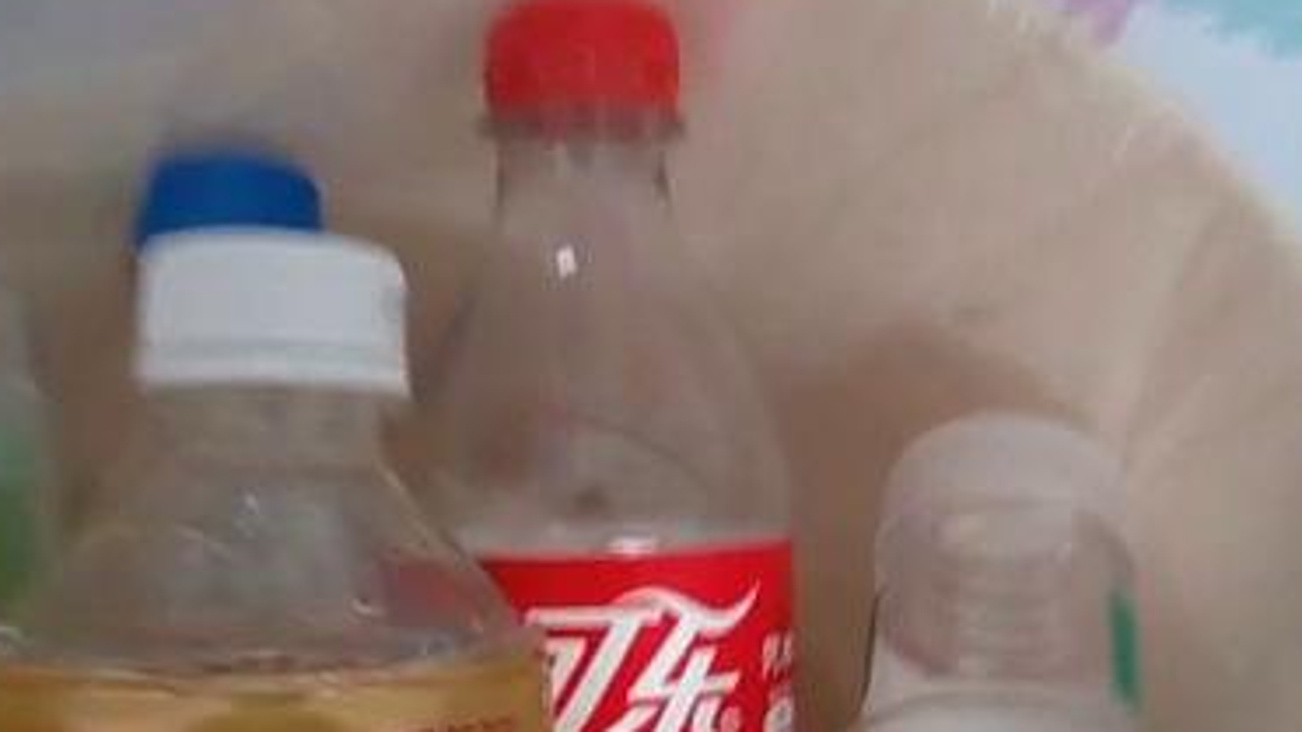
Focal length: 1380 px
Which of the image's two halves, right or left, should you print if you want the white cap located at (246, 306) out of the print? Right
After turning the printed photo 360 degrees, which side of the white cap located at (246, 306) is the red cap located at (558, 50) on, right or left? Right
